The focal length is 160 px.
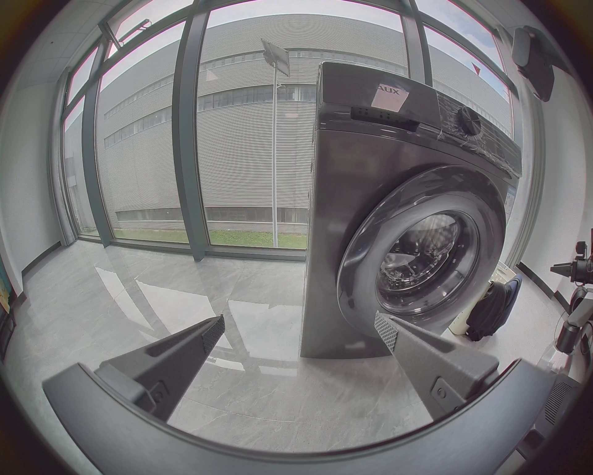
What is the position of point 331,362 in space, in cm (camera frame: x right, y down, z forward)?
(13.8, 47.9, 51.3)

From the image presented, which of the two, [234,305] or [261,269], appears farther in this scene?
[261,269]

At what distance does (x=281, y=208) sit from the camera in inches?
41.27

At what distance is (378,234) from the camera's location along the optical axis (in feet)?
0.834

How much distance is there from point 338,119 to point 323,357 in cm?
69.5

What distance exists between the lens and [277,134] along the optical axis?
84.4cm

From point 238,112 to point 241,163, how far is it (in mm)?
320

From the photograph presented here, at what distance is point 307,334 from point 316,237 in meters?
0.323

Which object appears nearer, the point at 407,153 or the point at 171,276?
the point at 407,153

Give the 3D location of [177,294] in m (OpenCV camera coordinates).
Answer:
(-0.686, 0.334, 0.772)

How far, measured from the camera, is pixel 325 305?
37.3cm

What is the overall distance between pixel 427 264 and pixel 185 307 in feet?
3.506

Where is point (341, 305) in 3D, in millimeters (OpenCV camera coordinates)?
(99, 147, 327)

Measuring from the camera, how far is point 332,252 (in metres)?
0.309

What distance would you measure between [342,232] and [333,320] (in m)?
0.259

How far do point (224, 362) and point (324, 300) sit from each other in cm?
48.9

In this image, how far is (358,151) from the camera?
0.744 ft

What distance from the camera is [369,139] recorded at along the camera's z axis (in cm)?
21.5

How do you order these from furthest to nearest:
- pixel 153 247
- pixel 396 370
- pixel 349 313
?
pixel 153 247 → pixel 396 370 → pixel 349 313

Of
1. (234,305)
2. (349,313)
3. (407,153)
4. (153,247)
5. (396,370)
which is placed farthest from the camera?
(153,247)

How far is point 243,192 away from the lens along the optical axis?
1013mm

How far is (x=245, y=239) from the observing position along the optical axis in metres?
1.166

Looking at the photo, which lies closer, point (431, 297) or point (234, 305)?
point (431, 297)
